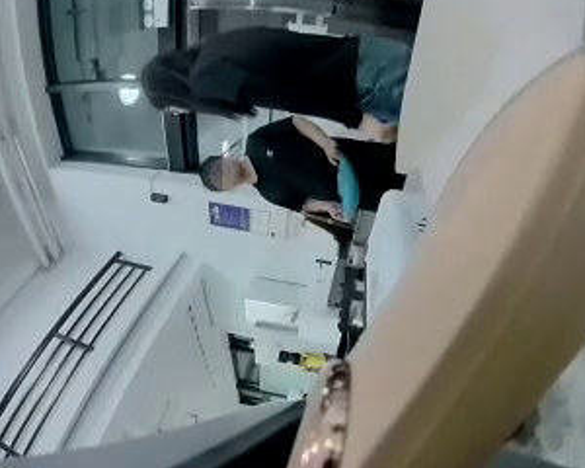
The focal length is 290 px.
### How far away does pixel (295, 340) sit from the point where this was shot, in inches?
It's roughly 140.3 inches from the lens.

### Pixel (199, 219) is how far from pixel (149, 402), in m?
Roughly 2.306 metres in a straight line.

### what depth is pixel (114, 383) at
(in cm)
232.8 centimetres or so.

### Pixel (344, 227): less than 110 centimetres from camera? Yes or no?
no

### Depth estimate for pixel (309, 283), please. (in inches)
Estimated at 137.1 inches.

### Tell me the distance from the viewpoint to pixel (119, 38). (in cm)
264.8 centimetres from the camera.

